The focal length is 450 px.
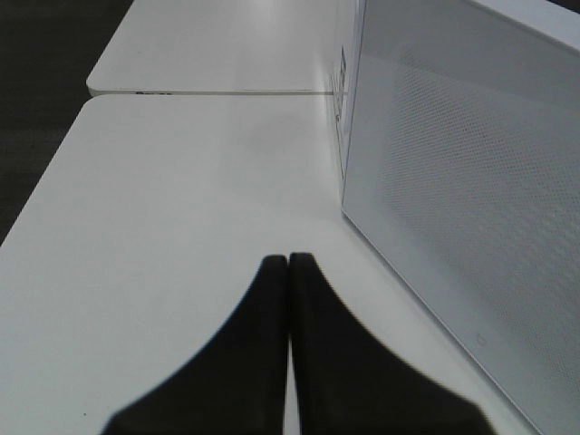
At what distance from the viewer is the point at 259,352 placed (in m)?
0.075

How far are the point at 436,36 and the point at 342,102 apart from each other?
220 millimetres

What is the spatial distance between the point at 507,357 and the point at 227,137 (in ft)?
1.287

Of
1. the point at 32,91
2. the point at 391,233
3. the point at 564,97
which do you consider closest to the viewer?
the point at 564,97

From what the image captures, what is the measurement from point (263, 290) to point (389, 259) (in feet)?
1.099

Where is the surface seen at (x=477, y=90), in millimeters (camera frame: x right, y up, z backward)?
(105, 60, -251)

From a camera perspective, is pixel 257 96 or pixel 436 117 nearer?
pixel 436 117

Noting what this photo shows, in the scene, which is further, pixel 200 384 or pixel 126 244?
pixel 126 244

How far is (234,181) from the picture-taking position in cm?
51.1

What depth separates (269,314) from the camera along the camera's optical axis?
8.8cm

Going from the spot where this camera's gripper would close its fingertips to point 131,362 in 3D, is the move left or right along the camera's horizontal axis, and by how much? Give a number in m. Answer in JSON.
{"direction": "left", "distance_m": 0.125}

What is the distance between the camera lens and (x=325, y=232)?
453 mm

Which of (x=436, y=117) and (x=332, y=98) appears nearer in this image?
(x=436, y=117)

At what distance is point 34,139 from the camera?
187.5cm

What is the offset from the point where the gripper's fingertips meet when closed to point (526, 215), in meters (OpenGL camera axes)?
(0.134, 0.022, -0.134)

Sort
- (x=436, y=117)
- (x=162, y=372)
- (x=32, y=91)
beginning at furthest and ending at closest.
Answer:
(x=32, y=91), (x=162, y=372), (x=436, y=117)

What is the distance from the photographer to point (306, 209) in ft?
1.562

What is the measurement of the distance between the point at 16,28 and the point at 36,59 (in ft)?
1.512

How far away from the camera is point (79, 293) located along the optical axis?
41.0 cm

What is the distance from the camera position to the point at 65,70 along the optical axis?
227.4 cm

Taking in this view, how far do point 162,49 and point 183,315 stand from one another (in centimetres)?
51.2

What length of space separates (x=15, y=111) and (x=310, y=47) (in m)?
1.811

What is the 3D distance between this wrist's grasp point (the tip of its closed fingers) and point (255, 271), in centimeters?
30.4

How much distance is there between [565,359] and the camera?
0.264 metres

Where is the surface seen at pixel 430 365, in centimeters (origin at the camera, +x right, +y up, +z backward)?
(11.0, -13.1, -35.1)

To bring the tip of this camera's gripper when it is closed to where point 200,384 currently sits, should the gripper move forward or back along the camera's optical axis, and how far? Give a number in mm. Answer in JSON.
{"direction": "back", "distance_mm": 55}

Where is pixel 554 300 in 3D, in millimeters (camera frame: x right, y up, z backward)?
(152, -59, -258)
